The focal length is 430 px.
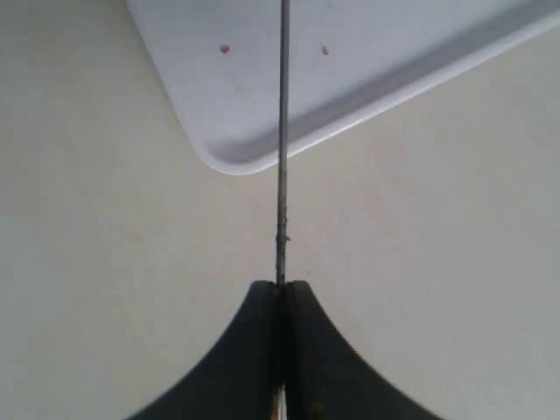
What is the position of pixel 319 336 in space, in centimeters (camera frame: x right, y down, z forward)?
(0.8, 2.9, 8.7)

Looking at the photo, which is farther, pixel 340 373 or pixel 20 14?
pixel 20 14

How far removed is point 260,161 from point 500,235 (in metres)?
0.13

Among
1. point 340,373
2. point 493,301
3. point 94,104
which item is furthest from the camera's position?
point 94,104

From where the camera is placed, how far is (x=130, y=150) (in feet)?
0.84

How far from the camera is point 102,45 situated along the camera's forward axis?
262 millimetres

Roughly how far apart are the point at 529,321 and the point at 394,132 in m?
0.11

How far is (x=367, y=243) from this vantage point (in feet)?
0.74

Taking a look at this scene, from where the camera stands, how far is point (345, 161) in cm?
23.1

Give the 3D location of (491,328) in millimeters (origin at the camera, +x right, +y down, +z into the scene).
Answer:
(104, 66, 212)

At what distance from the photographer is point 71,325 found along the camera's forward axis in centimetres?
25.8

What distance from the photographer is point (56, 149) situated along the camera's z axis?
266mm

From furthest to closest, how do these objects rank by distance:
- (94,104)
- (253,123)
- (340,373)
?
(94,104)
(253,123)
(340,373)

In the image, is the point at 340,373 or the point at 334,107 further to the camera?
the point at 334,107

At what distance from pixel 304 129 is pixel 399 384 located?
14.1 cm

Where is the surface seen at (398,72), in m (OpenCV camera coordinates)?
(0.062, -0.063, 0.226)

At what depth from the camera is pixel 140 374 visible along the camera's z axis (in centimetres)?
24.8

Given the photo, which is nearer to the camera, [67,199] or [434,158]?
[434,158]

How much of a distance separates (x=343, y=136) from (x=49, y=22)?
0.20 meters

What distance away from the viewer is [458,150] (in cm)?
21.9

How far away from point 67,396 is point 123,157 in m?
0.14

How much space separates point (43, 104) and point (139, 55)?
0.228 ft

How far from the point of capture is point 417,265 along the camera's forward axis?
22.0 centimetres
